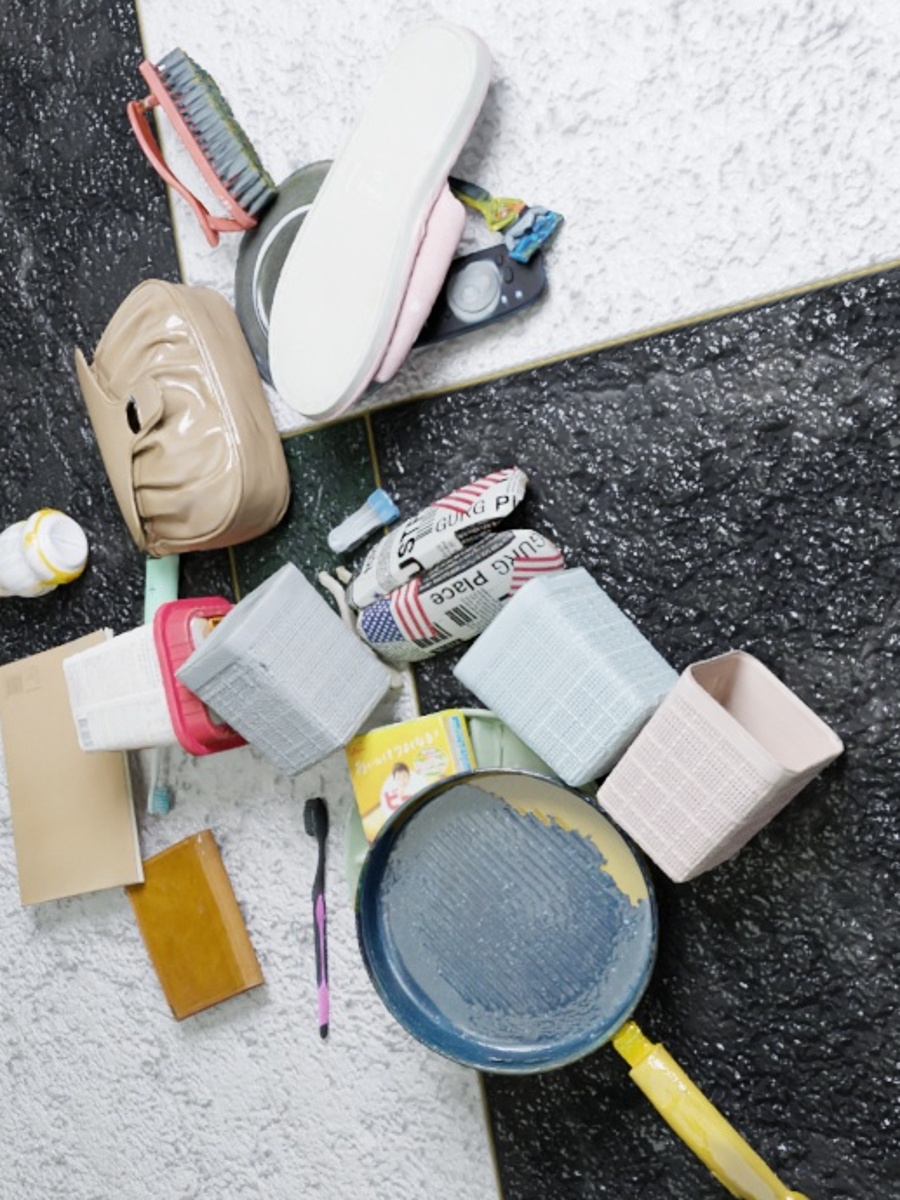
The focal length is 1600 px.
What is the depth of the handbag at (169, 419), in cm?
120.3
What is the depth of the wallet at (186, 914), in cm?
128.8
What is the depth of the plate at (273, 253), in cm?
115.7
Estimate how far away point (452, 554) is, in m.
1.069
